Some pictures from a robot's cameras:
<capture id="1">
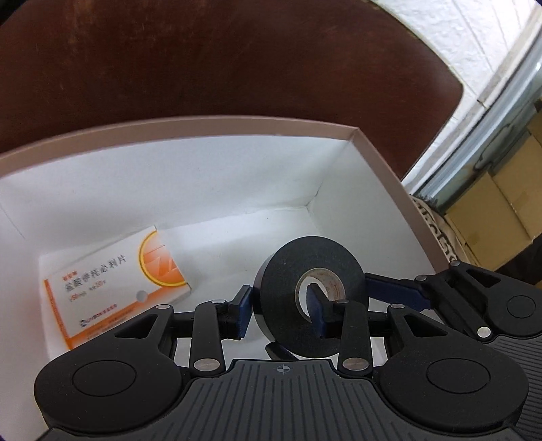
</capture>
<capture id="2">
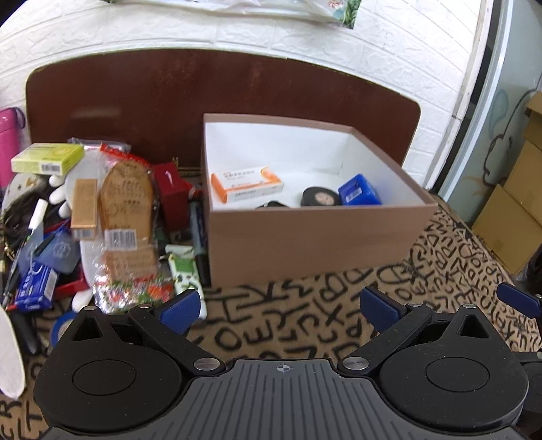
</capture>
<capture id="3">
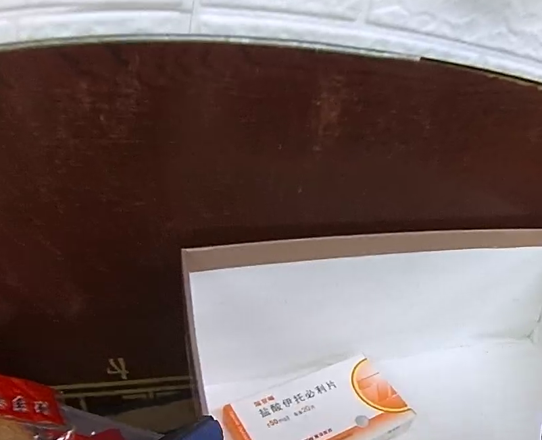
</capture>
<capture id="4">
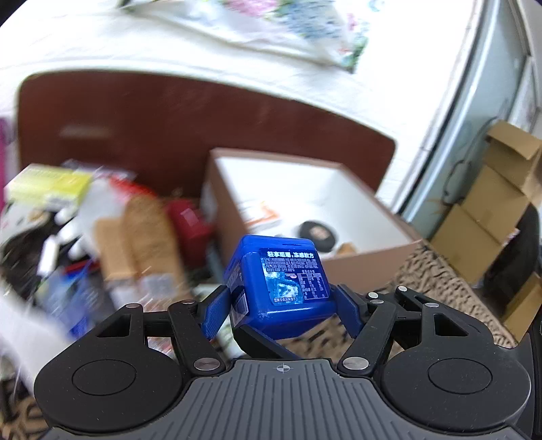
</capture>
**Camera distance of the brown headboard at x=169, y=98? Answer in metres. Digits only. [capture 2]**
0.352

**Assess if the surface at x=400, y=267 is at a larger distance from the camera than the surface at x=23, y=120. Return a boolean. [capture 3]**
true

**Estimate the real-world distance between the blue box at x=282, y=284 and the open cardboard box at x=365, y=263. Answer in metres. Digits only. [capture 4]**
0.233

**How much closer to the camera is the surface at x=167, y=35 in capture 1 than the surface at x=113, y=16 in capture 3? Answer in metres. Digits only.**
0.162

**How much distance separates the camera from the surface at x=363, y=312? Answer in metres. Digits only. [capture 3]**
0.340

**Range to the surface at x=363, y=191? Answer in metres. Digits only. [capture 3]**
0.307

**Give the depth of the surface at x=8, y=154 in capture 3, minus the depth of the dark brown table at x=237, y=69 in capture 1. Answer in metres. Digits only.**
0.119

